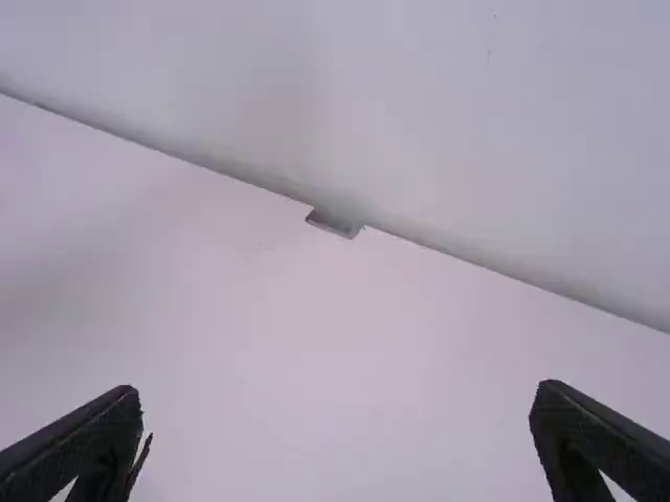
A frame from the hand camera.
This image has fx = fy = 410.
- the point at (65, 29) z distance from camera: 56 centimetres
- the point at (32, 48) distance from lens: 62 centimetres
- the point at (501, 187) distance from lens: 40 centimetres
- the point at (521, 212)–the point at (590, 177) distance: 7 centimetres
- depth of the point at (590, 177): 36 centimetres
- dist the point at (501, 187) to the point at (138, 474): 39 centimetres
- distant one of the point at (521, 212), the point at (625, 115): the point at (521, 212)
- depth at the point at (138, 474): 29 centimetres
